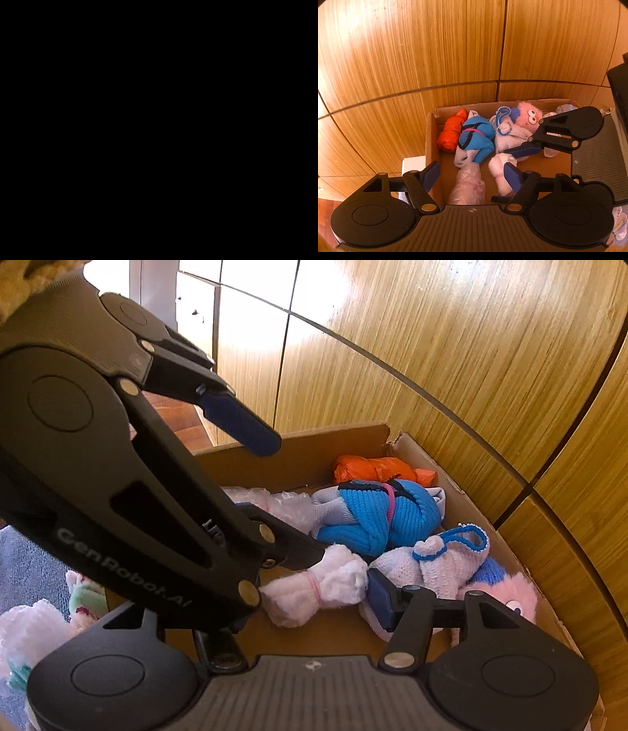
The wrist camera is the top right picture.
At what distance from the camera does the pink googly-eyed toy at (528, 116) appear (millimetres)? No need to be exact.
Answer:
213 mm
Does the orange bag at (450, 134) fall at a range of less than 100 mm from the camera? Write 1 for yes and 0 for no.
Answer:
0
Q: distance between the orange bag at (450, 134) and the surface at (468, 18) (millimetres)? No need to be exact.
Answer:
174 mm
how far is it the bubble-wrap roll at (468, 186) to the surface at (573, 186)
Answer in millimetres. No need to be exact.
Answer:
125 mm
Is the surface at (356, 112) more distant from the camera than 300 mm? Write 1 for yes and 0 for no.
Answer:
0
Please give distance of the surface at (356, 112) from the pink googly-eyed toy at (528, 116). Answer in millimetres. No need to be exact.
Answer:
287 mm
